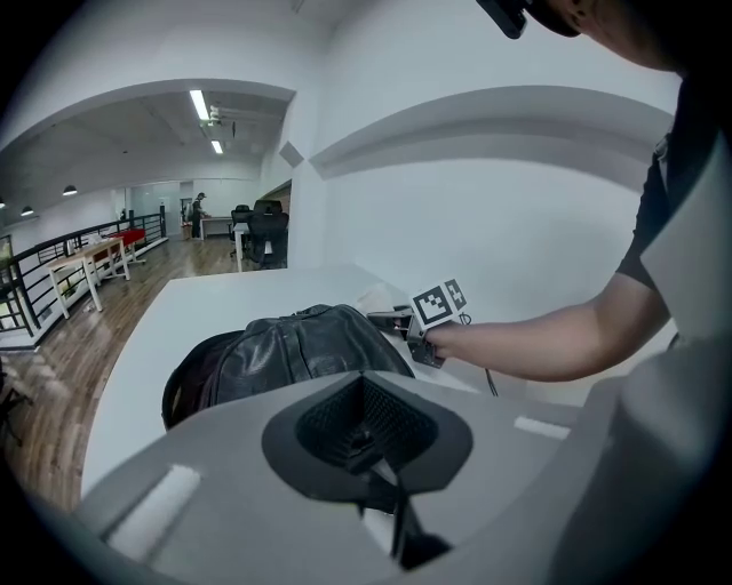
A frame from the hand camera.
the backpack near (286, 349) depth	0.269m
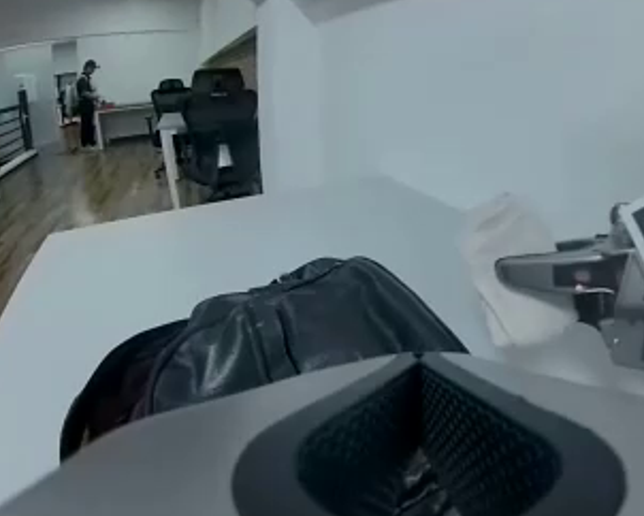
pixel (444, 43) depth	0.670m
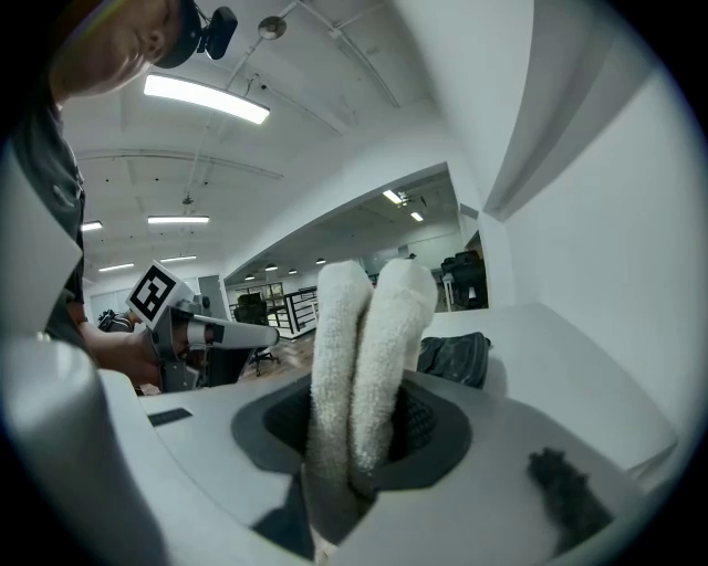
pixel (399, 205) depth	4.355m
